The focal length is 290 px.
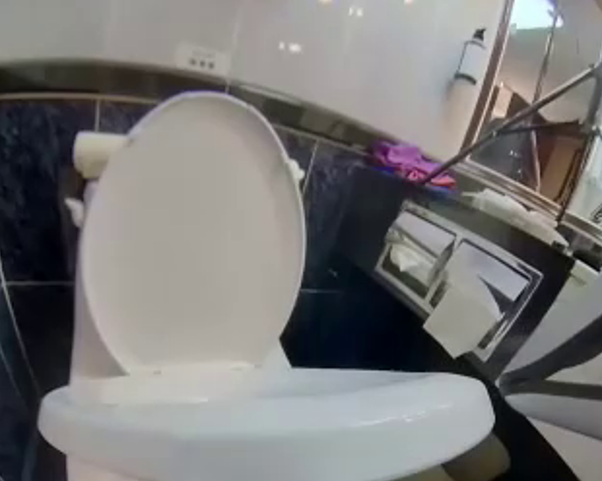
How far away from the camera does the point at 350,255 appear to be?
76.5 centimetres

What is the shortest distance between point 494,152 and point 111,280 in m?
1.088

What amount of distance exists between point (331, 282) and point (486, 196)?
19.04 inches

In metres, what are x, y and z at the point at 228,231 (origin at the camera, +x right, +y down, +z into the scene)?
(-0.113, -0.016, 0.460)

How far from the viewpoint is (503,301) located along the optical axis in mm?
420

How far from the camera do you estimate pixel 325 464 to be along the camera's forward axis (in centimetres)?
6.9

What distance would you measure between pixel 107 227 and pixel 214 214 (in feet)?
0.518

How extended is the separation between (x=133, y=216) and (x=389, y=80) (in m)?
0.669

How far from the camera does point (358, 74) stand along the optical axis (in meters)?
0.688

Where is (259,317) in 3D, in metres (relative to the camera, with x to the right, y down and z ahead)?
(-0.073, 0.134, 0.501)

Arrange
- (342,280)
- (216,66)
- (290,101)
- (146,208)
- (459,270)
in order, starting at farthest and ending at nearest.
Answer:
(342,280), (290,101), (216,66), (459,270), (146,208)

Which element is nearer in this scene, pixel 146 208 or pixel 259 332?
pixel 146 208

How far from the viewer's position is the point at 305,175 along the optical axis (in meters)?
0.731

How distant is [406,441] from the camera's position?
0.235 ft

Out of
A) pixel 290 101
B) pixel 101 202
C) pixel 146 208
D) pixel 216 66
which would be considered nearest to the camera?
pixel 101 202

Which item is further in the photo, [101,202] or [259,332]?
[259,332]

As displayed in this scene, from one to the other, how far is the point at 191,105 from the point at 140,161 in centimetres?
10.6

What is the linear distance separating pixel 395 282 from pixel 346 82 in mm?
464

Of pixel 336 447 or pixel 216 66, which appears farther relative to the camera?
pixel 216 66

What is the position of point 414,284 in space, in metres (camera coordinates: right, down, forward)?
(0.227, 0.079, 0.576)

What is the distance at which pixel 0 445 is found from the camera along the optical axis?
0.314 meters

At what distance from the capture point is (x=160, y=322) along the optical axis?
1.375 ft

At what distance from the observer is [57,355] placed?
1.919 feet
